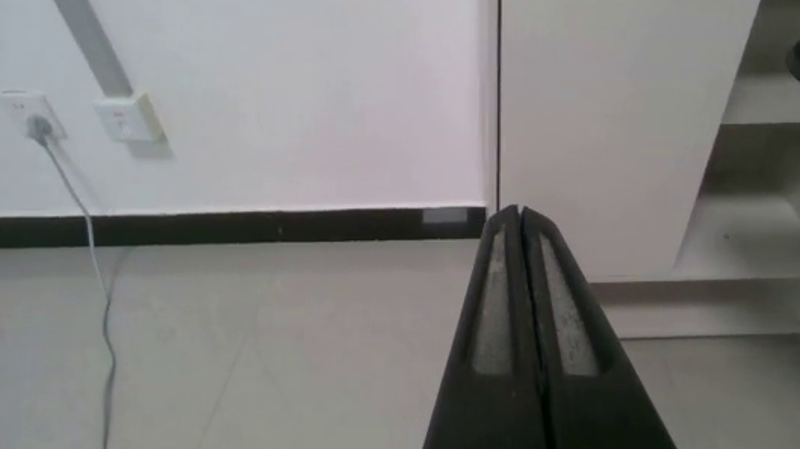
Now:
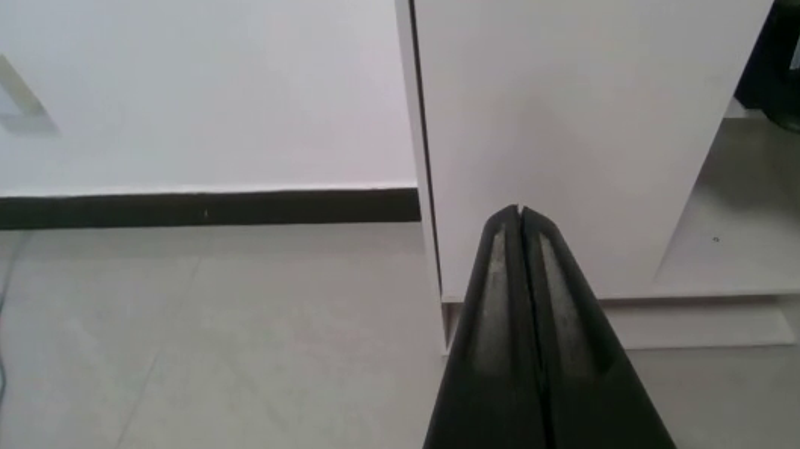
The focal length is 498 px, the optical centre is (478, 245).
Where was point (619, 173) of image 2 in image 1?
[649, 161]
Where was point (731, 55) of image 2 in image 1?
[729, 66]
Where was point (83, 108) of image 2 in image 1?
[197, 136]
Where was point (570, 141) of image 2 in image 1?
[612, 134]
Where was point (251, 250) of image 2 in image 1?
[321, 260]
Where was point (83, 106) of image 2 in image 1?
[198, 135]
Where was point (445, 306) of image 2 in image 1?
hidden
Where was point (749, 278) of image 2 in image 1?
[757, 265]
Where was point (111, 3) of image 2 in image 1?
[238, 52]
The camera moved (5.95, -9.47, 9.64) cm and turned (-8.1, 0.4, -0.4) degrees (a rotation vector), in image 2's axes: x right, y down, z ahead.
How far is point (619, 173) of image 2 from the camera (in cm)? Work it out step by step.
Match in image 1: (649, 161)
Lens distortion: small
Without the rotation = (649, 161) rotated by (8.1, -0.4, 0.4) degrees = (652, 88)
Disparity in y = 88 - 173 = -85 px
Pixels from centre = 88 - 245 = -157 px
Depth = (focal length * move down - pixels from centre * move ahead) / disparity = (498 * (-9.47) - (-157) * 9.64) / (-85) = (-4716.06 - (-1513.48)) / (-85) = -3202.58 / (-85) = 37.7 cm
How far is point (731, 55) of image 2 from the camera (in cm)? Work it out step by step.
Match in image 1: (729, 66)
Lens distortion: small
Without the rotation = (729, 66) rotated by (8.1, -0.4, 0.4) degrees = (742, -16)
Disparity in y = -16 - 55 = -71 px
Pixels from centre = -16 - 245 = -261 px
Depth = (focal length * move down - pixels from centre * move ahead) / disparity = (498 * (-9.47) - (-261) * 9.64) / (-71) = (-4716.06 - (-2516.04)) / (-71) = -2200.02 / (-71) = 31.0 cm
